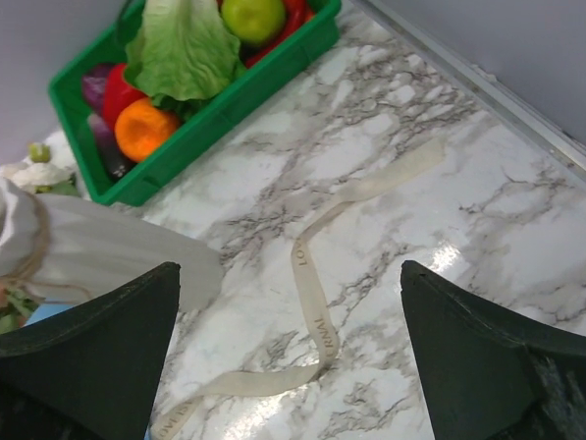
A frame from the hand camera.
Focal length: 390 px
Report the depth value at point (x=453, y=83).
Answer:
Roughly 16.2 inches from the viewpoint.
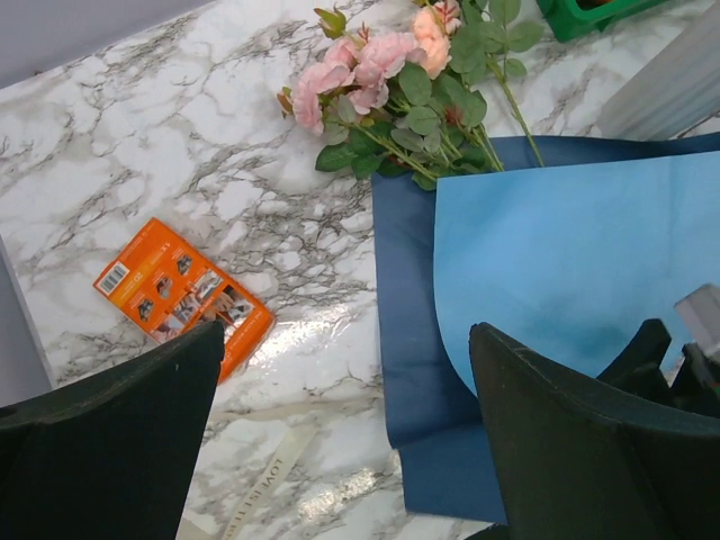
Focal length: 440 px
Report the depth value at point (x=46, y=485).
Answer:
Roughly 2.7 inches from the viewpoint.
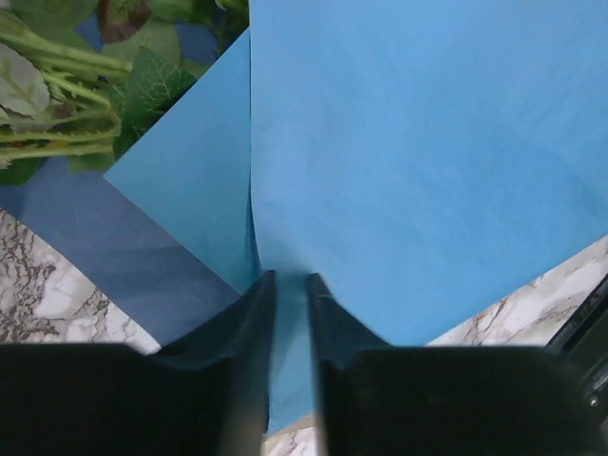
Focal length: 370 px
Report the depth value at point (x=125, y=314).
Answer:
Roughly 8.6 inches from the viewpoint.
